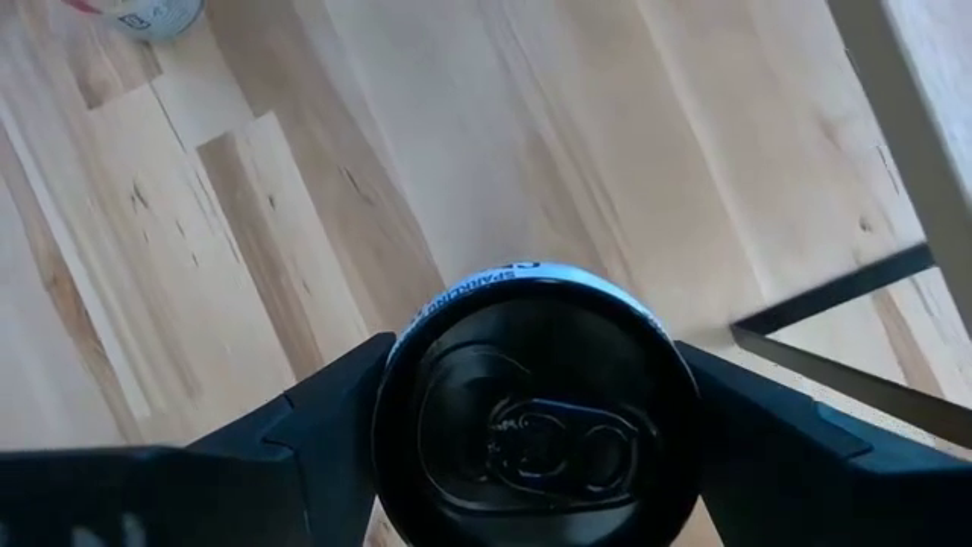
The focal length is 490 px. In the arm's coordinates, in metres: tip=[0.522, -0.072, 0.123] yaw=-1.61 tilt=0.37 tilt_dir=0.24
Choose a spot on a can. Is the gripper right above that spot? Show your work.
Can: at (535, 403)
Spot straight below the gripper: (543, 357)
Offset right in the image ≈ -0.001 m
Offset up in the image ≈ -0.002 m
Image right, in the arm's axes = (cos(yaw), sin(yaw)) = (cos(-1.61), sin(-1.61)) = (-0.039, -0.999)
Image up, in the arm's axes = (-sin(yaw), cos(yaw)) = (0.999, -0.039)
Move = offset right · image right + offset up · image up = -0.001 · (-0.039, -0.999) + (-0.002) · (0.999, -0.039) = (-0.002, 0.001) m
Target = tip + move = (0.522, -0.072) + (-0.002, 0.001) = (0.520, -0.071) m
Length of the move = √((-0.002)² + 0.001²) = 0.002 m
Lined up (within 0.02 m)? 0.002 < 0.02, so yes
